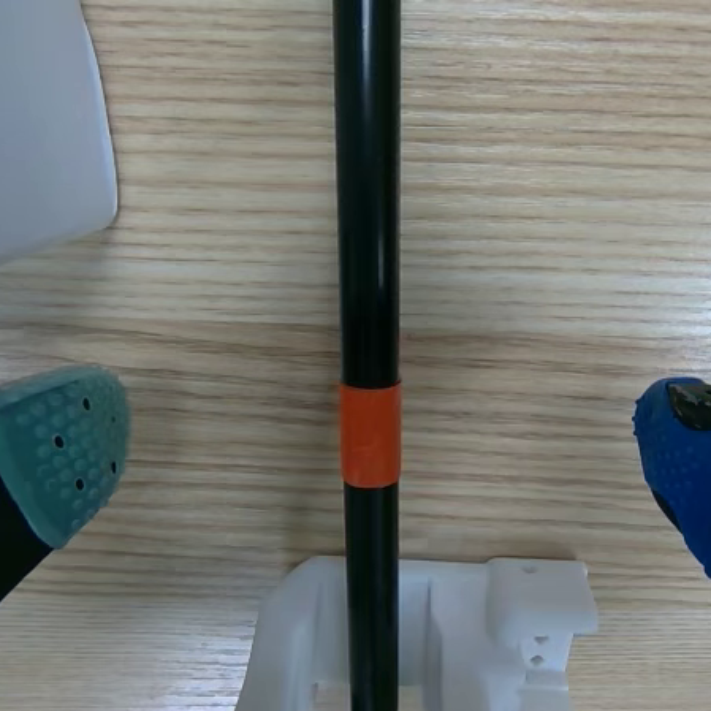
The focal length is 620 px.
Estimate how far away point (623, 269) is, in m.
0.14
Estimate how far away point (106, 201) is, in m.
0.12
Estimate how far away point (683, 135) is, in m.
0.13
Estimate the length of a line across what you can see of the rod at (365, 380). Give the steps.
Real span ≈ 1.1 cm
Endpoints: (341, 380), (399, 380)
Apparent span = 399 - 341 = 58 px
